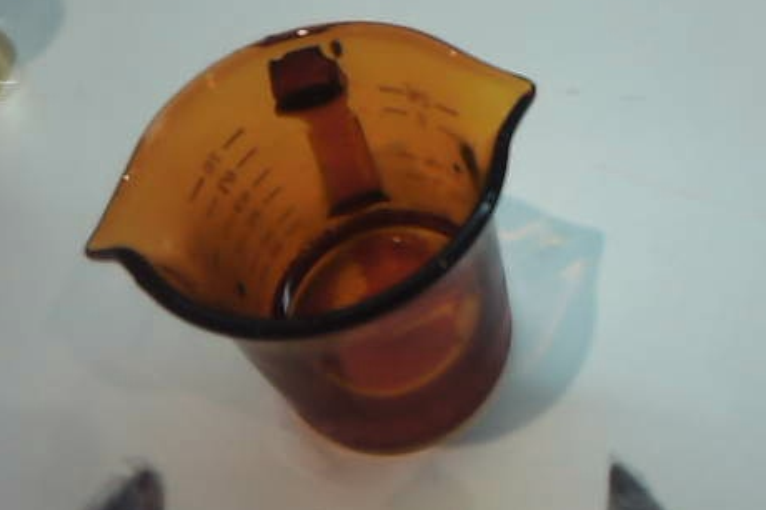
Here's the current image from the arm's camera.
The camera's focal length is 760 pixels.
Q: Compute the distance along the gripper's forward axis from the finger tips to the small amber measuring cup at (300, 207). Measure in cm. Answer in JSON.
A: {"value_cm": 6.6}
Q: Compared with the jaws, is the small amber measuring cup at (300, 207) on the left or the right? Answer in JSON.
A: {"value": "left"}
